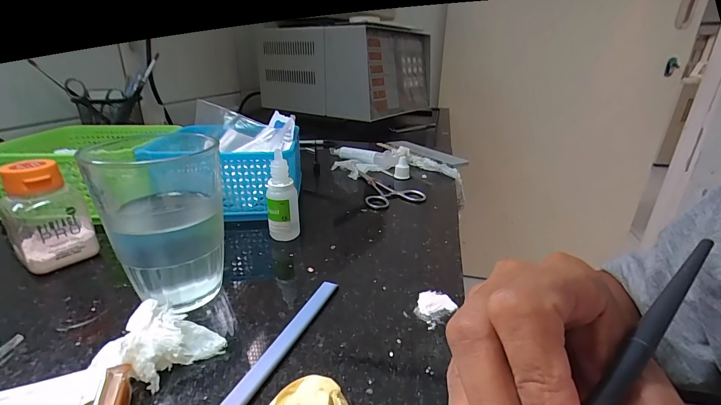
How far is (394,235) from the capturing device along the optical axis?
29.7 cm

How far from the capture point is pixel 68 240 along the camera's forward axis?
0.791 ft

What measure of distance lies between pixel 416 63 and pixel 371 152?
0.529 meters

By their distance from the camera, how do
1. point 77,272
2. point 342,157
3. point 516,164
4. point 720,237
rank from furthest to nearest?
point 516,164, point 342,157, point 77,272, point 720,237

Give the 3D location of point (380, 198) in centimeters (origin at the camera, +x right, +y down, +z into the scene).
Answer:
(2.1, -0.4, 36.5)

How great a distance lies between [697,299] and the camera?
248 millimetres

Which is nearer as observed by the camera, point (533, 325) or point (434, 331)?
point (533, 325)

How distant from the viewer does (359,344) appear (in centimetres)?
18.4

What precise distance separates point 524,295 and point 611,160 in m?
1.963

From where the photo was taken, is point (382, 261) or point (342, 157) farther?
point (342, 157)

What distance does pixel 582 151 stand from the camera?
5.385ft

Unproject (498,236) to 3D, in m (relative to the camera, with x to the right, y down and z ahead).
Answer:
(0.602, 0.147, 1.509)

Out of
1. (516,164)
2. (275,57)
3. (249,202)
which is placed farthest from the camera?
(516,164)

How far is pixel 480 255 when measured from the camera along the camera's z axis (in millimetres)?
1476

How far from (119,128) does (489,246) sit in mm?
1391

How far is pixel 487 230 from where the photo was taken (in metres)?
1.486

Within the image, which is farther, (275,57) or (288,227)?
(275,57)

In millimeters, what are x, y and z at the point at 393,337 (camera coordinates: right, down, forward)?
(18, 74, 189)

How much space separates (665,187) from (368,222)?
4.841 ft

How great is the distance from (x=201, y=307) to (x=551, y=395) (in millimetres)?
187

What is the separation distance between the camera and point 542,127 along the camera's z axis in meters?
1.495

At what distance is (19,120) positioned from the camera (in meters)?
0.593

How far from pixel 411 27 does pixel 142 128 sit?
0.702 m
